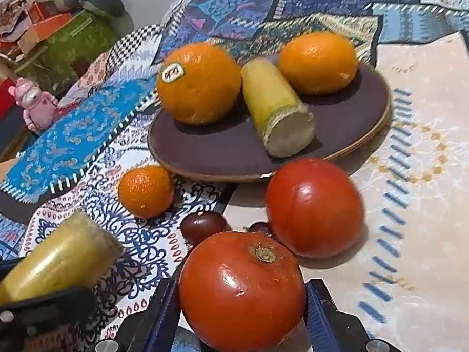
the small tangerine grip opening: 3.8 centimetres
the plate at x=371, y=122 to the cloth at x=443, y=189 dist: 6.2 centimetres
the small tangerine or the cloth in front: the cloth
